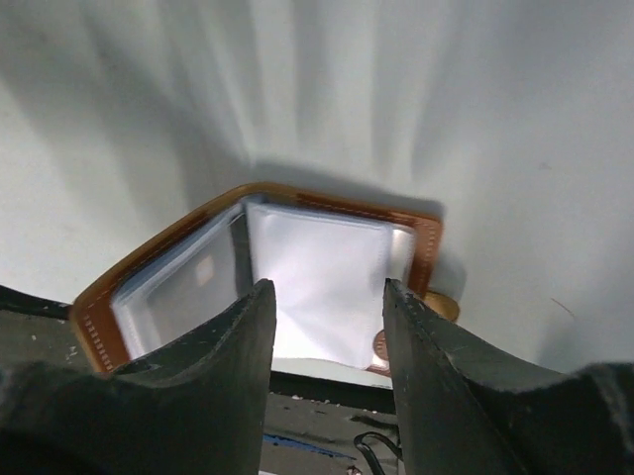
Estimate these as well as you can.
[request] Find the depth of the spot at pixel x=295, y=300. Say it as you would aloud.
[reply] twenty centimetres
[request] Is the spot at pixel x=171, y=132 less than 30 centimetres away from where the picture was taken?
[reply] yes
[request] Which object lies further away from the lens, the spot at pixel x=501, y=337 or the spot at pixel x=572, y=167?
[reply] the spot at pixel x=501, y=337
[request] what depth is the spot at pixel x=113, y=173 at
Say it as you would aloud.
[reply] twenty centimetres
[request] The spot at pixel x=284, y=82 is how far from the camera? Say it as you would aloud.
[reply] fifteen centimetres
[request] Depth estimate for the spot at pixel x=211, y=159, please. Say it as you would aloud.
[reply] eighteen centimetres
